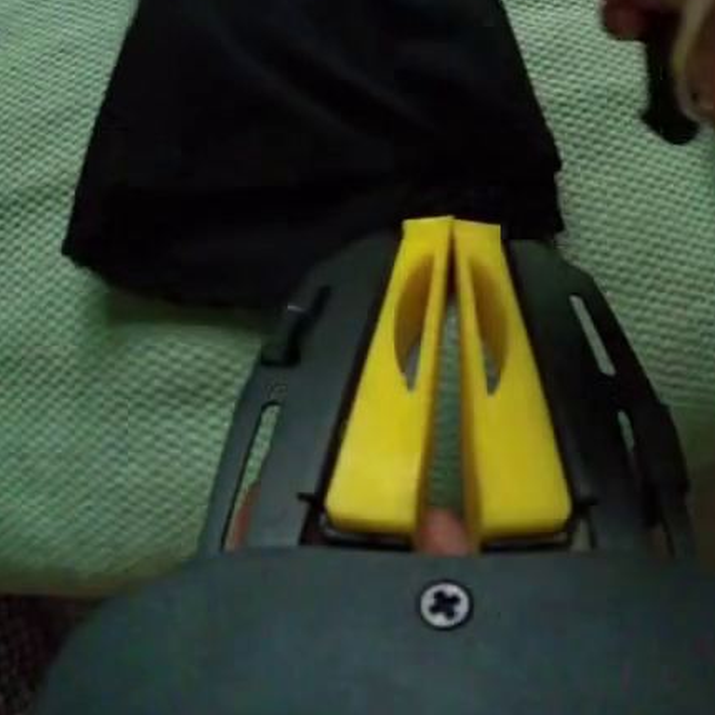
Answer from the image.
Q: How far does the black t-shirt at (303, 65) lie from the point of view of this shot, in cm? Return JSON.
A: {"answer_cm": 25.2}
Q: How much distance separates the camera from point (516, 75), in cm? Return JSON.
A: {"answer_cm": 24.7}
Q: Tell me the distance between the camera and point (50, 236). Answer in cm. Return JSON.
A: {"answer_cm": 28.1}
Q: Give me the depth of point (205, 238). Answer in cm. Return JSON.
A: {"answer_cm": 26.3}
Q: Of point (87, 512) and point (506, 85), which one is farther from the camera? Return JSON.
A: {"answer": "point (87, 512)"}
Q: how far is it point (50, 236) to the black t-shirt at (303, 65)
Answer in cm. Return JSON.
A: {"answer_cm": 20.3}
